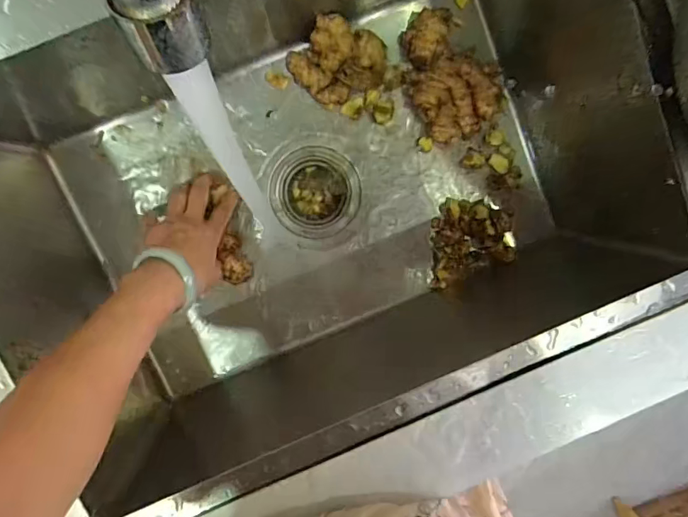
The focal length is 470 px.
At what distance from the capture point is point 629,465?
152.2 centimetres

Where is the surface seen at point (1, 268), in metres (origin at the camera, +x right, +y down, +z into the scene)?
(-0.395, 0.011, 0.543)

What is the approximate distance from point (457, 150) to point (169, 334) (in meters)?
0.419

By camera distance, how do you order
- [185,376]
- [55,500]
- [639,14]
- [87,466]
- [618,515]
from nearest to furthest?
[55,500], [87,466], [639,14], [185,376], [618,515]

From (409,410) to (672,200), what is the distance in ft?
0.959

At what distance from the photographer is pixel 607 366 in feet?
1.342

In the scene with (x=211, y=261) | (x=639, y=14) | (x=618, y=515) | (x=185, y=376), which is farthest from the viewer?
(x=618, y=515)

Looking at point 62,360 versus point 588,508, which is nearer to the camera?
point 62,360

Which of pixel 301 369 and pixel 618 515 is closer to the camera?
pixel 301 369

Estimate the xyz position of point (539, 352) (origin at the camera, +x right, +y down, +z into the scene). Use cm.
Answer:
(16.5, 8.0, 39.7)

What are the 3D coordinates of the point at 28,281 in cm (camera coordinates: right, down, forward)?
(-38.1, 2.8, 56.7)

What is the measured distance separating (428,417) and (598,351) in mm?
159

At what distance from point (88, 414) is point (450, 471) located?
28.8 cm

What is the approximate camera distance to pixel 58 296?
0.594 meters

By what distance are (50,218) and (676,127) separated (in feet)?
2.169

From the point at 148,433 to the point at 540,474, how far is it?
1.499 m

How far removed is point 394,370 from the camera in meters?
0.584

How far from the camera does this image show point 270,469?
1.299 ft

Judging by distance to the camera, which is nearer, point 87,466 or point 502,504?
point 87,466

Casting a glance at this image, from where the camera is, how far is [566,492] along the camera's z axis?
1579 millimetres

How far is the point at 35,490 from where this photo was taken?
272 millimetres

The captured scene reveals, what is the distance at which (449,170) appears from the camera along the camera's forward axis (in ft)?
1.902

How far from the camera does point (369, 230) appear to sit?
0.586 meters
